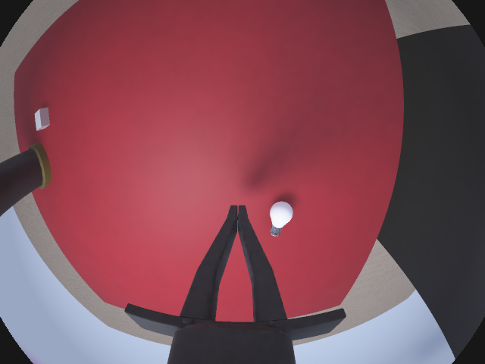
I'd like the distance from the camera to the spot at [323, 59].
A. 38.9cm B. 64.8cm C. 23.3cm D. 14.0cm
D.
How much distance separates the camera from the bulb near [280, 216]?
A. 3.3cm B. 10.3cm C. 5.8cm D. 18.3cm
D.
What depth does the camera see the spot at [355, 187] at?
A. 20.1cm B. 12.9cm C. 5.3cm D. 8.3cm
A.
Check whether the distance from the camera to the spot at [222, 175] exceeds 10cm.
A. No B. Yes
B.
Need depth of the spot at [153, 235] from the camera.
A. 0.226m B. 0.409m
A.
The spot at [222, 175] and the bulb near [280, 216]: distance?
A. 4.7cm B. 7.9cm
B.
